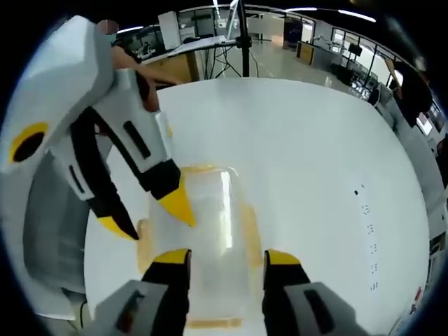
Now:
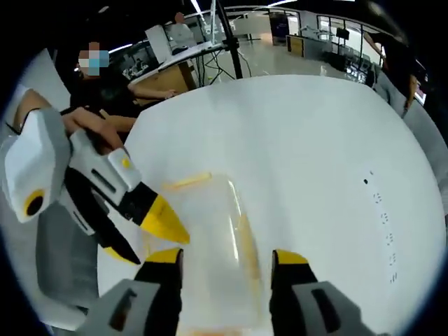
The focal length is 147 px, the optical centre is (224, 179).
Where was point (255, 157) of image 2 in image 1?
[260, 154]
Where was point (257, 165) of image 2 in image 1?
[261, 163]
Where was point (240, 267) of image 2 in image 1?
[238, 259]
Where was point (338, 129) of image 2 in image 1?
[339, 140]
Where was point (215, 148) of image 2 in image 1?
[220, 141]
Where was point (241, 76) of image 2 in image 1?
[247, 75]
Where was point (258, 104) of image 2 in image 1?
[266, 104]
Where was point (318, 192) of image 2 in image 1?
[315, 196]
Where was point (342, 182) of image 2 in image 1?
[338, 189]
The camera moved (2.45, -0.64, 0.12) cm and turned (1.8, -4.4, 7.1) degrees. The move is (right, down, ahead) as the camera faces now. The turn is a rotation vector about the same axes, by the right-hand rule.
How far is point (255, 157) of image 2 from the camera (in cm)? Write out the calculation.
Match in image 1: (260, 154)
Lens distortion: small
Without the rotation = (260, 154) rotated by (-1.8, 4.4, -7.1) degrees = (269, 153)
Parallax in x = 269 - 255 = 14 px
Pixels from centre = 269 - 224 = 45 px
Depth = (focal length * move right - pixels from centre * move ahead) / parallax = (147 * 2.45 - 45 * 0.12) / 14 = (360.15 - 5.4) / 14 = 354.75 / 14 = 25.3 cm
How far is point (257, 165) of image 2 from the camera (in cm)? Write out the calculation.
Match in image 1: (261, 163)
Lens distortion: small
Without the rotation = (261, 163) rotated by (-1.8, 4.4, -7.1) degrees = (271, 162)
Parallax in x = 271 - 257 = 14 px
Pixels from centre = 271 - 224 = 47 px
Depth = (focal length * move right - pixels from centre * move ahead) / parallax = (147 * 2.45 - 47 * 0.12) / 14 = (360.15 - 5.64) / 14 = 354.51 / 14 = 25.3 cm
